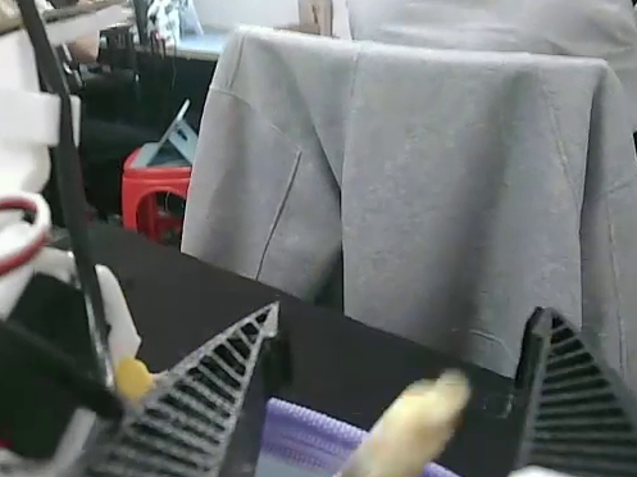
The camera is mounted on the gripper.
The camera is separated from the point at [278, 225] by 24.4 in.
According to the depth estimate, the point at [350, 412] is 16.6 in from the camera.
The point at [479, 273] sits 21.7 in from the camera.
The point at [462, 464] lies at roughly 15.0 in from the camera.
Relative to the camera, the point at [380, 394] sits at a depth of 17.1 in.
